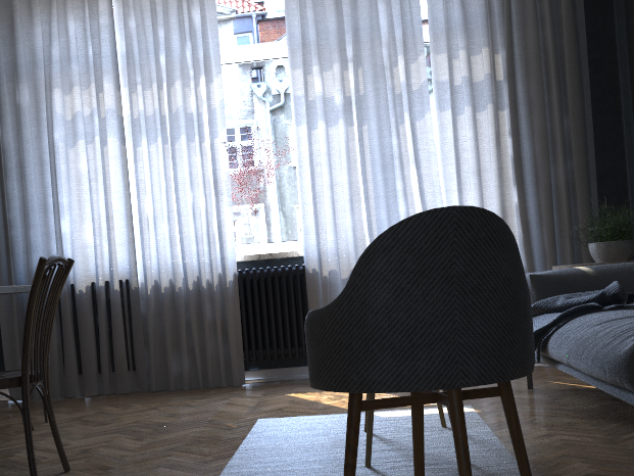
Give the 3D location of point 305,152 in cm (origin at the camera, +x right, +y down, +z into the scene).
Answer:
(-7, -54, 577)

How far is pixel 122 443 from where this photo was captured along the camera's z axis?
389 cm

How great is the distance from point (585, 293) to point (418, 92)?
2050 millimetres

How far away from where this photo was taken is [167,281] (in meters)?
5.77

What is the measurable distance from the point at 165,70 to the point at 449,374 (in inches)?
158

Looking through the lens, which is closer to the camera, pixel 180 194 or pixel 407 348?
pixel 407 348

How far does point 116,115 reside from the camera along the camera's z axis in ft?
19.2

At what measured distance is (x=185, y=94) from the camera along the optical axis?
19.0ft

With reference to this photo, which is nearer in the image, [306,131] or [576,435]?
[576,435]

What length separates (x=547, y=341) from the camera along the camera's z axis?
12.6 feet

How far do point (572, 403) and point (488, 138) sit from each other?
2.11 meters

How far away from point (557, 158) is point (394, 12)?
136 centimetres

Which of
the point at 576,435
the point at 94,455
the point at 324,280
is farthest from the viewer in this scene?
the point at 324,280

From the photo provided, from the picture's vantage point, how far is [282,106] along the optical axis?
619 cm

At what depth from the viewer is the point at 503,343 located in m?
2.34

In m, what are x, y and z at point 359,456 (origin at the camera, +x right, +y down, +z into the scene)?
(0.16, 0.79, 3.25)

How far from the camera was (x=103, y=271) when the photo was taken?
230 inches

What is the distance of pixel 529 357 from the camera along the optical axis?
95.9 inches

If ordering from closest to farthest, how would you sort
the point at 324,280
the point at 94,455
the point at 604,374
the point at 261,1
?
the point at 604,374 < the point at 94,455 < the point at 324,280 < the point at 261,1

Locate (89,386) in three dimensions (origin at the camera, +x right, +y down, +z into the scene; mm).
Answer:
(-1481, 966, 5779)

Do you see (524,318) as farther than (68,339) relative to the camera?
No

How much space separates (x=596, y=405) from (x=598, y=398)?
0.57 feet

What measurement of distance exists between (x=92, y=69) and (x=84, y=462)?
124 inches
